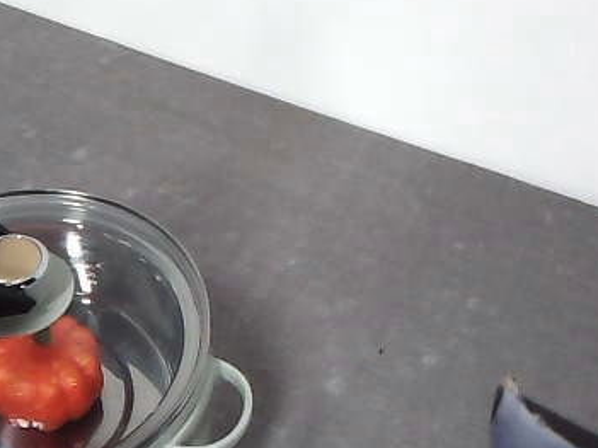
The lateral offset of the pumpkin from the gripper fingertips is 11.5 centimeters to the left.
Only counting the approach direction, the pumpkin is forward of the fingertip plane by 31.7 centimeters.
